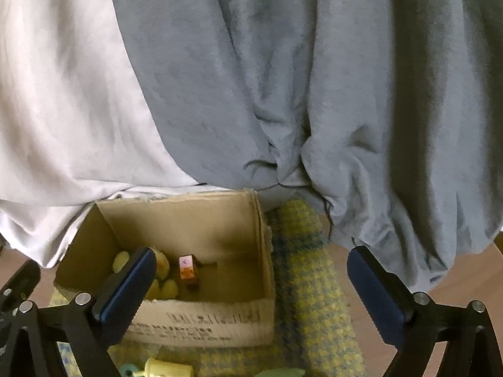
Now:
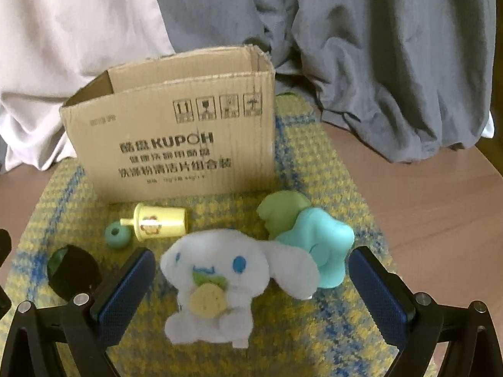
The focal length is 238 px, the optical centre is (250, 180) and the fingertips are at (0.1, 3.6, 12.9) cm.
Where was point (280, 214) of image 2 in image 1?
out of view
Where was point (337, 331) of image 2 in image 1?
out of view
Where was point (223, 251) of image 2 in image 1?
out of view
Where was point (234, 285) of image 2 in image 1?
out of view
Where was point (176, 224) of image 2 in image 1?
out of view
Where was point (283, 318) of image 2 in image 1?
out of view
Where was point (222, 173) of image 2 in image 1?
[223, 341]
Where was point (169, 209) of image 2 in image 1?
[176, 366]
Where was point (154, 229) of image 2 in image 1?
out of view
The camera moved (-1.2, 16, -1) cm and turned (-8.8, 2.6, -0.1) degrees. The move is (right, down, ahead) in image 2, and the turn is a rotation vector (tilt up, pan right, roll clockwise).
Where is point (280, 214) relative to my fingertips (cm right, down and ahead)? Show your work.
In image 1: out of view, so can't triangulate
Depth ≈ 22.2 cm
Right of the camera = (x − centre x) × depth / focal length = (280 − 250) × 22.2 / 238 = 2.8 cm
Down from the camera = (y − centre y) × depth / focal length = (214 − 180) × 22.2 / 238 = 3.2 cm
Offset = (right, down, depth) − fingertips = (2.8, 3.2, 22.2) − (0.1, 3.6, 12.9) = (2.7, -0.4, 9.3) cm
Is that point where the fingertips would close? no
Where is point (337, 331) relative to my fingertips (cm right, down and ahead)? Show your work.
In image 1: out of view, so can't triangulate
Depth ≈ 16.8 cm
Right of the camera ≈ 7.6 cm
Down from the camera ≈ 13.3 cm
Offset = (right, down, depth) − fingertips = (7.6, 13.3, 16.8) − (0.1, 3.6, 12.9) = (7.5, 9.7, 3.9) cm
Is that point where the fingertips would close? no
